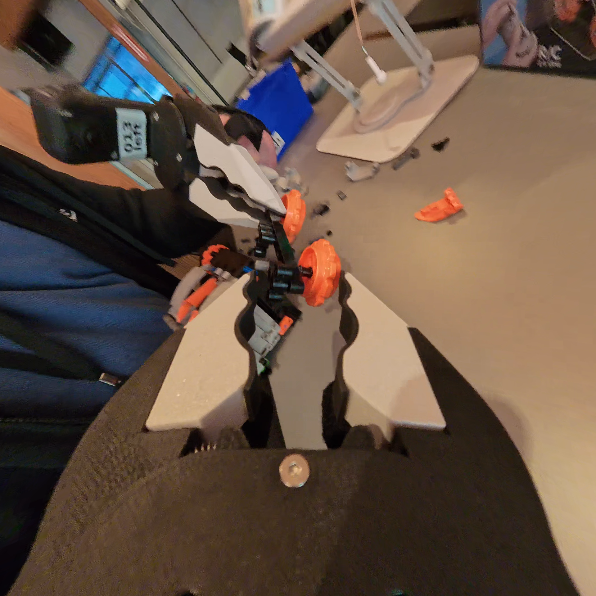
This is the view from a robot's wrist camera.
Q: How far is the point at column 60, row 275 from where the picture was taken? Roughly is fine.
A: 28cm
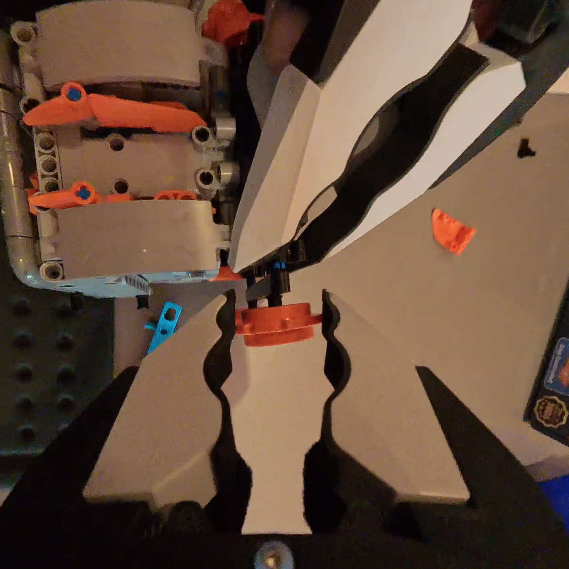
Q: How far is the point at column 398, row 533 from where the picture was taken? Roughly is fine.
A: 6cm
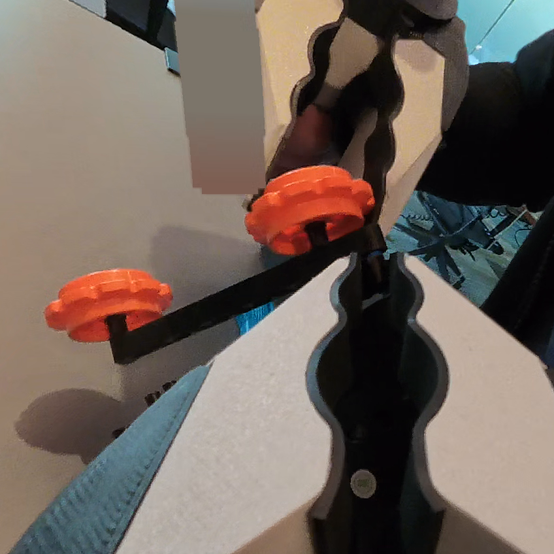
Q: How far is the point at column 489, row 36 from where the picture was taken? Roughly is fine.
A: 391cm
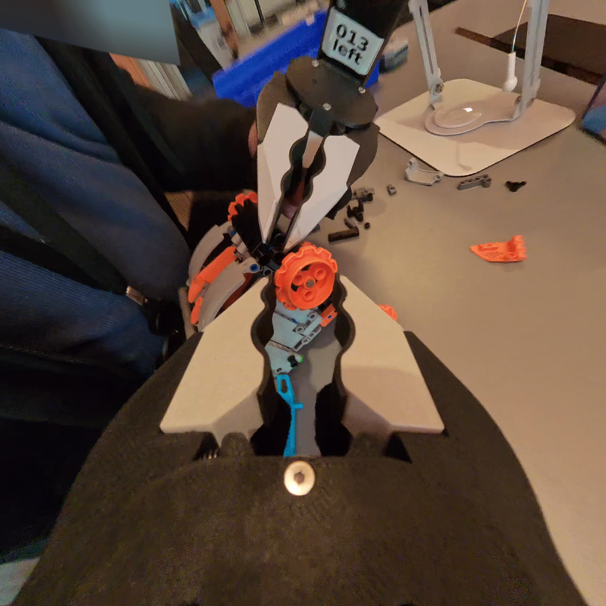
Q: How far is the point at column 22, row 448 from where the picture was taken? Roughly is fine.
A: 15cm
